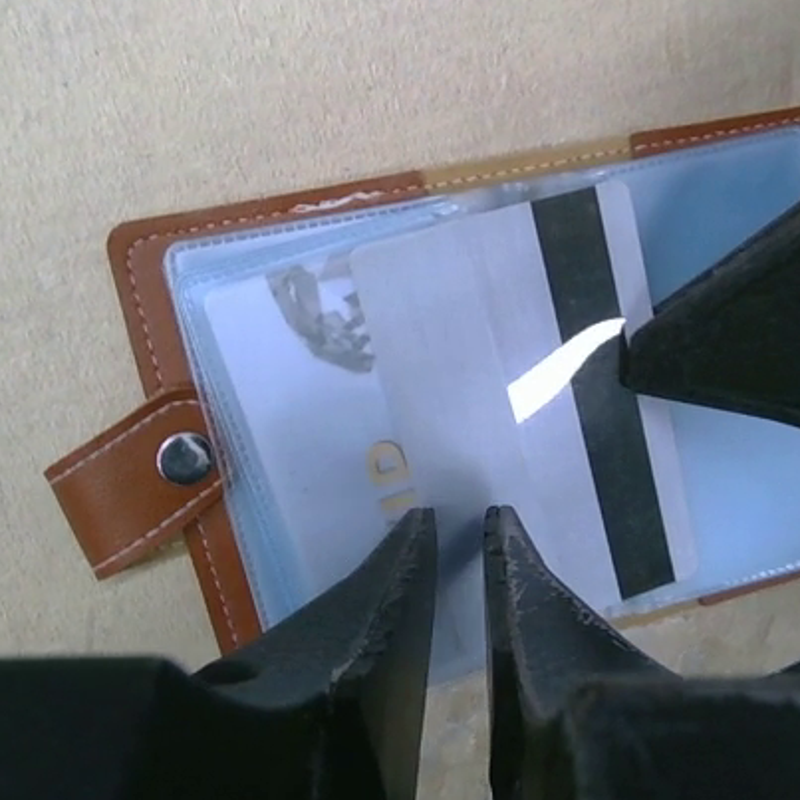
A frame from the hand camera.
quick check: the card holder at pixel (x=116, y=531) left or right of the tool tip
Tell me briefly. I'm going with left.
